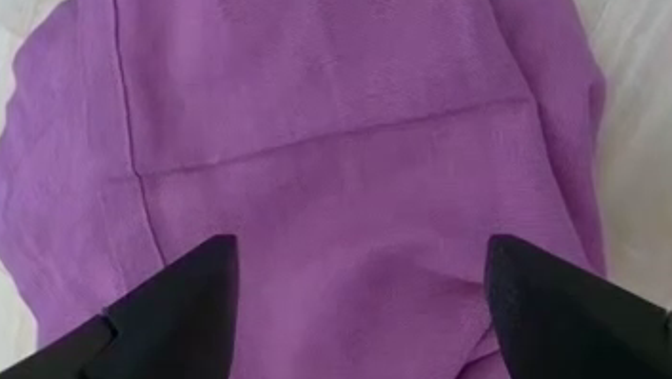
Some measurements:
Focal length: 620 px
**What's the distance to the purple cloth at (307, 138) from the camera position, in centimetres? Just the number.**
16.5

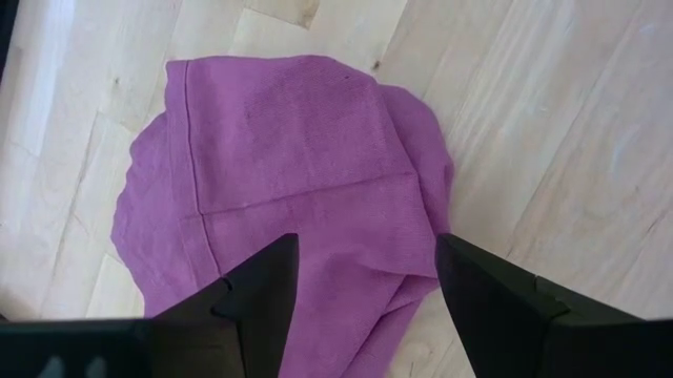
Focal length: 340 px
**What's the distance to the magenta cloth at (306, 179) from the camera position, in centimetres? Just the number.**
16.4

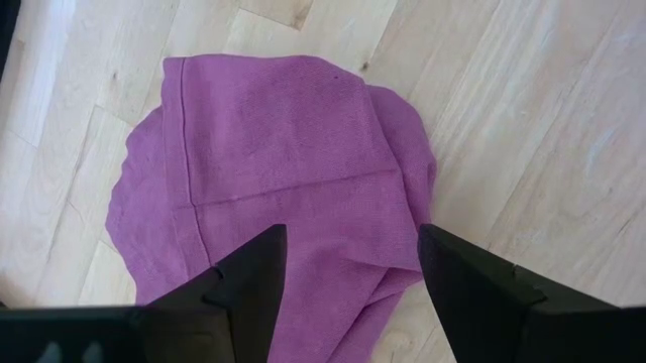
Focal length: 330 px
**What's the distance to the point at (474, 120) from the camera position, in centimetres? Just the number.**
16.3

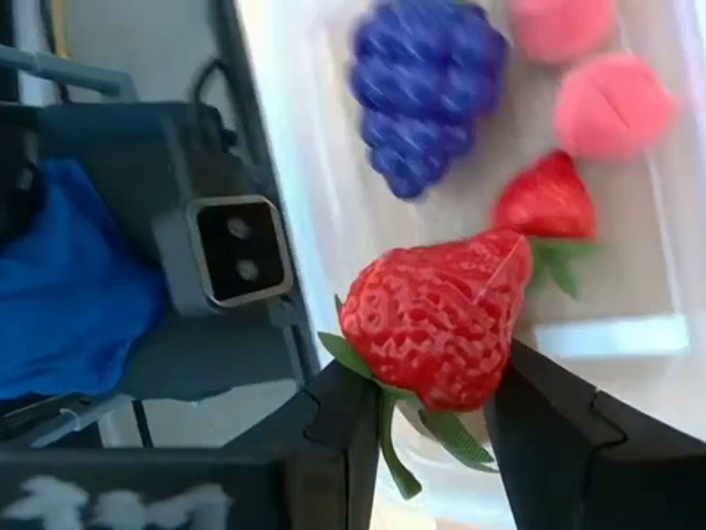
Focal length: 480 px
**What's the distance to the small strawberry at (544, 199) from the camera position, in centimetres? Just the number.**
13.3

